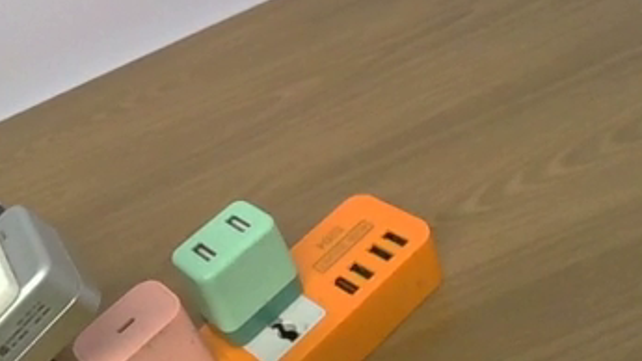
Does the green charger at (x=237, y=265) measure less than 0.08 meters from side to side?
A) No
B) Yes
B
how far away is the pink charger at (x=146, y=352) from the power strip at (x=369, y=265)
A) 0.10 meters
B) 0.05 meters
A
